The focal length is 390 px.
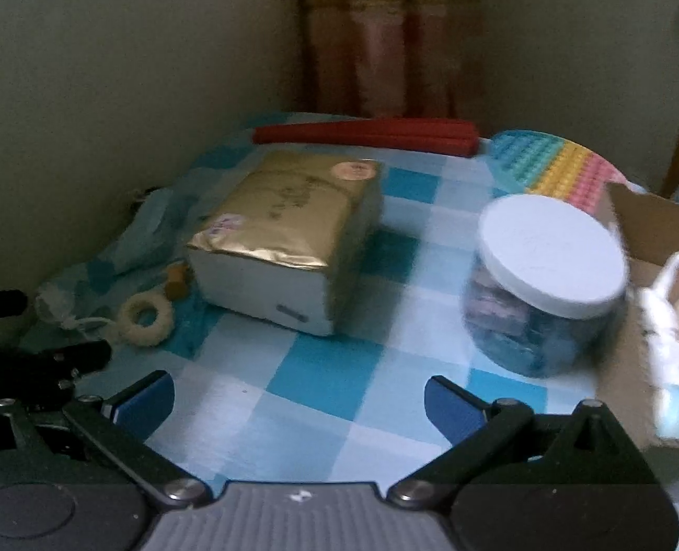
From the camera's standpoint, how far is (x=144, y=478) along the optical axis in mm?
55

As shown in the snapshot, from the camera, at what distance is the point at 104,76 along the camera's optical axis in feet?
0.875

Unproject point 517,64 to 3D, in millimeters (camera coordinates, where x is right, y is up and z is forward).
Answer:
(502, 579, 879)

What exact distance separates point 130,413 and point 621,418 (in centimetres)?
21.4

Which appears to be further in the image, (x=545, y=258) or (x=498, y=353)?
(x=498, y=353)

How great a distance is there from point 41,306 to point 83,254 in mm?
94

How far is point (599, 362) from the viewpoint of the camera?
0.202m

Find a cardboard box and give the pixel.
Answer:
(654,226)

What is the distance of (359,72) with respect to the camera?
0.527 metres

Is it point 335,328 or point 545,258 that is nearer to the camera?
point 545,258

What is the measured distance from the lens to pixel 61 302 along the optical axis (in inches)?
8.83

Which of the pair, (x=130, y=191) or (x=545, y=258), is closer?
(x=545, y=258)

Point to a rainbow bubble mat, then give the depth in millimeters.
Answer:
[564, 166], 393 millimeters

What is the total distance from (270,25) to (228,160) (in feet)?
0.805

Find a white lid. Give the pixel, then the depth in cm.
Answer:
(547, 289), 17.4 cm

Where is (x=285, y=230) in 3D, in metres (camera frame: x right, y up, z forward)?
(-0.031, 0.026, 0.223)

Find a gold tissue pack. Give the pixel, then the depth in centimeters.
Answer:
[285, 237], 21.8 centimeters

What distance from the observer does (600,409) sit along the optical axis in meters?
0.086

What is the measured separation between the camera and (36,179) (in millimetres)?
234

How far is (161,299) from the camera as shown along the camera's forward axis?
251 mm

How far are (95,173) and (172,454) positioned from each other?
0.847ft
